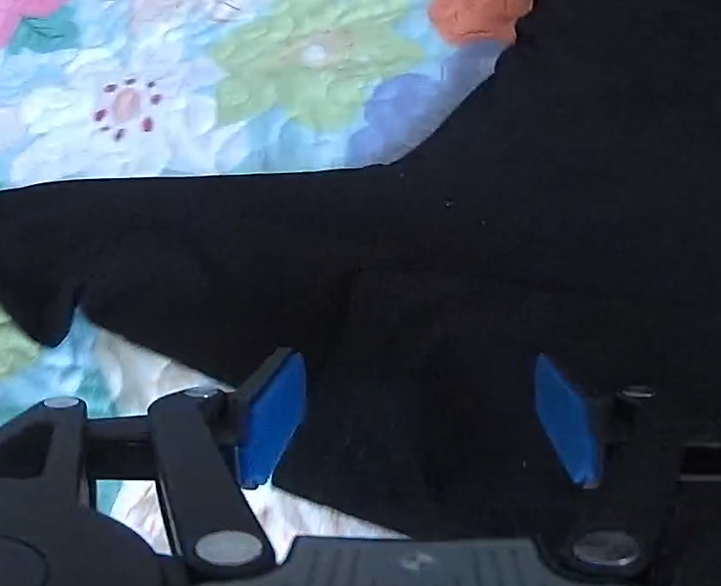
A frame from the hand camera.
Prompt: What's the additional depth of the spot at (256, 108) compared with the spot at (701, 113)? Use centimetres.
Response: The spot at (256, 108) is 7.3 centimeters farther back.

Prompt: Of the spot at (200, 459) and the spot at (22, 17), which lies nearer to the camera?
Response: The spot at (200, 459) is in front.

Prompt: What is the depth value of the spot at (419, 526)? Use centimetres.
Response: It's 19.5 centimeters away.

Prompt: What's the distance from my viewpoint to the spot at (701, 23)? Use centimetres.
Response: Its depth is about 26.7 centimeters.

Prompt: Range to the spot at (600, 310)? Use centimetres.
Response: That's 21.7 centimeters.

